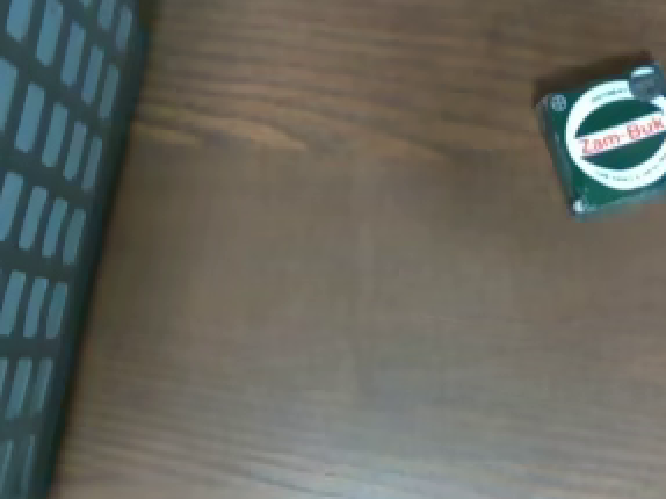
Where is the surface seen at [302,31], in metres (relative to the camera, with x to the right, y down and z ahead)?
(-0.016, -0.120, 0.428)

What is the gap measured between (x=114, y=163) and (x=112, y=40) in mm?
68

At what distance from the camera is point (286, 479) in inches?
15.20

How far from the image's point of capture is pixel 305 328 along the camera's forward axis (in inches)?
15.69

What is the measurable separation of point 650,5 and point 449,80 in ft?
0.382

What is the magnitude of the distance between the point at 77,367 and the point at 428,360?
0.187 meters

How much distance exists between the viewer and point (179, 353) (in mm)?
407

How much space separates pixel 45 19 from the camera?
31.6cm

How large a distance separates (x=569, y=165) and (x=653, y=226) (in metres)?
0.058

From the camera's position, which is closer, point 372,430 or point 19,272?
point 19,272

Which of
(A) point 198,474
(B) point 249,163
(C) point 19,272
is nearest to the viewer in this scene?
(C) point 19,272

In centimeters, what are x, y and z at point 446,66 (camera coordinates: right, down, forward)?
(6.3, -9.9, 41.2)

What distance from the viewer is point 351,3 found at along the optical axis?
1.400 feet

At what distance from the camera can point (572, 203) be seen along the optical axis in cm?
36.9

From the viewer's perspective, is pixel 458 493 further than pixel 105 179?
No

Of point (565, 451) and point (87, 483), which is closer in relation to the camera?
point (565, 451)

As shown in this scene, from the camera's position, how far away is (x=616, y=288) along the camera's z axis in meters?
0.376

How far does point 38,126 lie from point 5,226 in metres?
0.045

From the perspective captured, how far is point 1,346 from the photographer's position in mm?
325

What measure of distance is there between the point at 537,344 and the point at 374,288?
8.9 centimetres

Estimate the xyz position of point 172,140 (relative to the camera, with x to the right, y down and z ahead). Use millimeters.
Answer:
(-87, -59, 429)

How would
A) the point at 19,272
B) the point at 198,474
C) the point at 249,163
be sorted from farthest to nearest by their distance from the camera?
the point at 249,163, the point at 198,474, the point at 19,272

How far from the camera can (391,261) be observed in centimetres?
39.8
